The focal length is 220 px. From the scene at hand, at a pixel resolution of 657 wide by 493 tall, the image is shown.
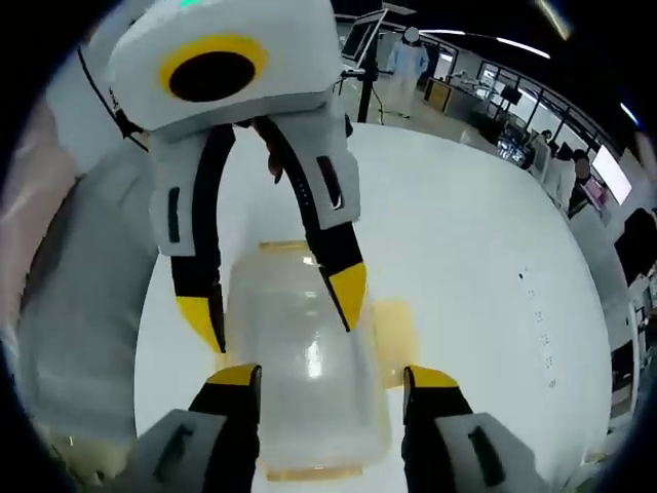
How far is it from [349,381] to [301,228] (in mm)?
194

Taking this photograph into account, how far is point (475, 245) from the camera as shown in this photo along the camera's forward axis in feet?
0.973

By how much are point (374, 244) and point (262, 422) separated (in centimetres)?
24.5

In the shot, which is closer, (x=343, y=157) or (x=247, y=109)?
(x=247, y=109)

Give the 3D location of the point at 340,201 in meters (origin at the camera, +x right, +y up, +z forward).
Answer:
(0.005, 0.029, 0.099)

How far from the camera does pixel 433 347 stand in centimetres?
20.9

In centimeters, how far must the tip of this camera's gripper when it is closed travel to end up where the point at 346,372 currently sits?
8.3

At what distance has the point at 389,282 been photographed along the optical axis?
0.249 metres

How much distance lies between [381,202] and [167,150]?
0.994 ft

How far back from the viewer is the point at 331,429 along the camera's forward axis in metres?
0.160

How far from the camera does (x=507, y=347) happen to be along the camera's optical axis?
0.677ft

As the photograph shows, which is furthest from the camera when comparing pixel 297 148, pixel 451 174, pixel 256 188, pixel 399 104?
pixel 399 104

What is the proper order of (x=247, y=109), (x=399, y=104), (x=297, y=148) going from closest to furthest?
1. (x=247, y=109)
2. (x=297, y=148)
3. (x=399, y=104)

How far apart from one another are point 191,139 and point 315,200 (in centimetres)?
6.5

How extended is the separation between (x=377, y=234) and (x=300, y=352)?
181 millimetres

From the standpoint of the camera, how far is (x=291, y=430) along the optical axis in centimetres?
15.6

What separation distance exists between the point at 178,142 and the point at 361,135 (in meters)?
0.498

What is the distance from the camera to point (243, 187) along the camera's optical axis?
0.325 meters

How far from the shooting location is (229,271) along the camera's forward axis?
241 millimetres

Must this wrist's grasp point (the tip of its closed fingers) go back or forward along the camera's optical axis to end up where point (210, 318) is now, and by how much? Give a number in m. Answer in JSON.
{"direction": "back", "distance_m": 0.025}

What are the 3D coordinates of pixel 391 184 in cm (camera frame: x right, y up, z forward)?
(10.9, 13.9, 35.5)

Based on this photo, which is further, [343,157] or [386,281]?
[386,281]

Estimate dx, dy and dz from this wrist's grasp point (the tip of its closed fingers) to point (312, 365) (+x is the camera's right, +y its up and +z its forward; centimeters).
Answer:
(-2.8, -4.4, 6.7)

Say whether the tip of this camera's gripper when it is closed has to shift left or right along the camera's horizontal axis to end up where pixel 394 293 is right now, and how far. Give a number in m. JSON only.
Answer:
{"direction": "right", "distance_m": 0.064}

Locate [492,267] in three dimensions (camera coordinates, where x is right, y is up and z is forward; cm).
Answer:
(25.9, -0.7, 27.6)

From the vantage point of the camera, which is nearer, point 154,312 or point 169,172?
point 169,172

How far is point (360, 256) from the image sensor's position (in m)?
0.111
